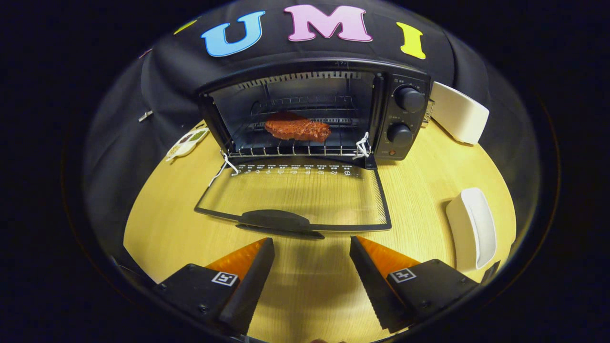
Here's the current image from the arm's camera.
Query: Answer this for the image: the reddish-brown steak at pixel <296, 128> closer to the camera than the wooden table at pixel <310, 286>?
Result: No
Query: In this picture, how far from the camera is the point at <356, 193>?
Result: 22.3 cm
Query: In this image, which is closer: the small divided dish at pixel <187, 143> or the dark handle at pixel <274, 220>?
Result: The dark handle
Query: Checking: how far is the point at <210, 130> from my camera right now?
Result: 22.0 cm
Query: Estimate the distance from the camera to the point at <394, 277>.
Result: 6.1 cm
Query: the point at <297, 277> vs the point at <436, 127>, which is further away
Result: The point at <436, 127>
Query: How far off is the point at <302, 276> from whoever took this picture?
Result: 14.4 cm
